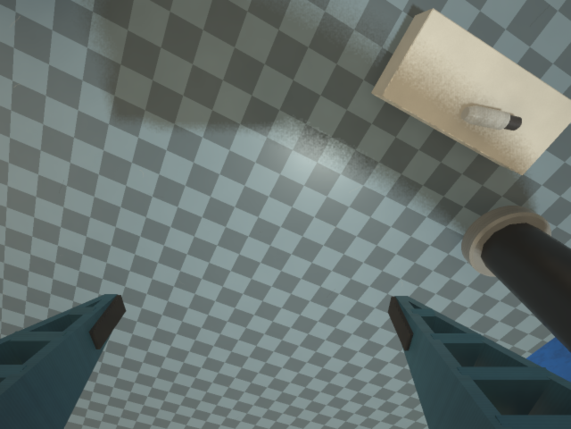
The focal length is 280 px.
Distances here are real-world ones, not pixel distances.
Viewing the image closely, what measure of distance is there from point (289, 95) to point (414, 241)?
227 millimetres

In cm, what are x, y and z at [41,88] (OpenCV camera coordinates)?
(-23.1, -12.0, 26.6)

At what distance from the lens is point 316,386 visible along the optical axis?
479 millimetres

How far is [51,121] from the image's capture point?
280mm

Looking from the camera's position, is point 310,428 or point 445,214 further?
point 310,428

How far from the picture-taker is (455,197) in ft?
1.040

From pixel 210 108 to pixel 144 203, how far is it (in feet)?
0.442

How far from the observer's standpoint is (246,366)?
0.455 m

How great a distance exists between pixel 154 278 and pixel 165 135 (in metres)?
0.193

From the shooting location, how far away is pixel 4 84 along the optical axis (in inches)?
10.41

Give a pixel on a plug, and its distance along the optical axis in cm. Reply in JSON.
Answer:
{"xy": [491, 118], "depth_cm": 23.1}

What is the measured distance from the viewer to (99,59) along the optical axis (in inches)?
10.03

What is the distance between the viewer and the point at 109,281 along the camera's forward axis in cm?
37.3

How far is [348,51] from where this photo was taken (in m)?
0.252

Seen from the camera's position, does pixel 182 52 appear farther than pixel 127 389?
No

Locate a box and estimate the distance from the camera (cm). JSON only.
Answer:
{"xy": [468, 77], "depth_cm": 23.0}

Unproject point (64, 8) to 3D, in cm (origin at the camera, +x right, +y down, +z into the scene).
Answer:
(-18.7, -17.4, 23.8)

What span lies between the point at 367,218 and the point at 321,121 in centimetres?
12.4

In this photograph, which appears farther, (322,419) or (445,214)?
(322,419)
